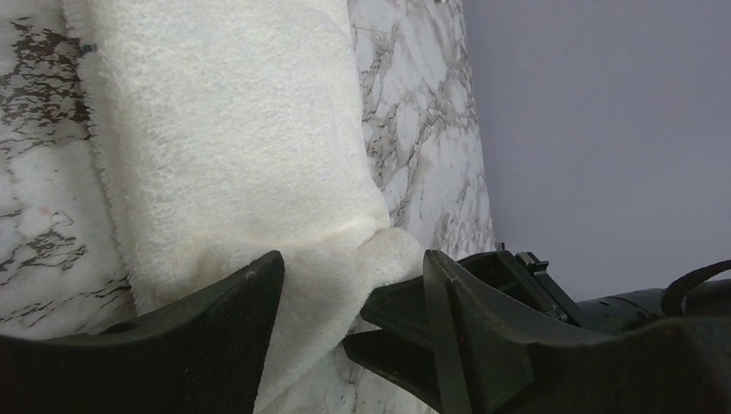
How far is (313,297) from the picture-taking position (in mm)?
161

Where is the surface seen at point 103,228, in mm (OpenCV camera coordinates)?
(-79, 5, 110)

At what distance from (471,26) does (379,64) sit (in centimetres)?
44.7

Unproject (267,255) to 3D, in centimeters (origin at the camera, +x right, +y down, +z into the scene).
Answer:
(-3.7, 1.6, 13.7)

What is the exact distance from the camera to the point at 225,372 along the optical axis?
9.1cm

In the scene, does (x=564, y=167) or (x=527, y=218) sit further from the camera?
(x=527, y=218)

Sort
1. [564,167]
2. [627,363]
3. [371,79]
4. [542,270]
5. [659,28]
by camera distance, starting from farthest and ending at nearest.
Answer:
[564,167]
[659,28]
[371,79]
[542,270]
[627,363]

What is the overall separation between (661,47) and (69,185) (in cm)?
75.2

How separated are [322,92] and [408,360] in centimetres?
14.9

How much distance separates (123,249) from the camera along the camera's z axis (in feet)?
0.371

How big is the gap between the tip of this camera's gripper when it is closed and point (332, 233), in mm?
46

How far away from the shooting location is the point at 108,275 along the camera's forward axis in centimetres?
11.0

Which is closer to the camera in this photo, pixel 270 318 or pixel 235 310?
pixel 235 310

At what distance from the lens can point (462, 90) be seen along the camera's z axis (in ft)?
1.921

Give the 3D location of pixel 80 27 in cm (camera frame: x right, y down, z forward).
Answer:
(-8.1, -5.2, 10.3)

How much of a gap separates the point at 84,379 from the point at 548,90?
739 mm

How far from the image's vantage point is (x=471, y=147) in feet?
2.043

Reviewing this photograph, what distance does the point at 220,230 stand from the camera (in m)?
0.135

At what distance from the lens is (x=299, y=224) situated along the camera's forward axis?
174 millimetres

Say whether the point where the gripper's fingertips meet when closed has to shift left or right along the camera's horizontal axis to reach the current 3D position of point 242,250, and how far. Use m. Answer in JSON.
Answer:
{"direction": "left", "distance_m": 0.039}

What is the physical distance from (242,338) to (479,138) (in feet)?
2.183

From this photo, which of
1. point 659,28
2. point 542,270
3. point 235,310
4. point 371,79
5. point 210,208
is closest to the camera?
point 235,310

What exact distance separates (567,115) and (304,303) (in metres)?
0.660

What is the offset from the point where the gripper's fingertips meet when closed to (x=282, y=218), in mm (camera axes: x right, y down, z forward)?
(-31, -15, 15)

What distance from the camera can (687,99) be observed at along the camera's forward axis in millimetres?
584

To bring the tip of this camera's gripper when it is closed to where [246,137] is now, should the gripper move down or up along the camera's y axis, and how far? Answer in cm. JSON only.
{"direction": "up", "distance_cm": 4.8}
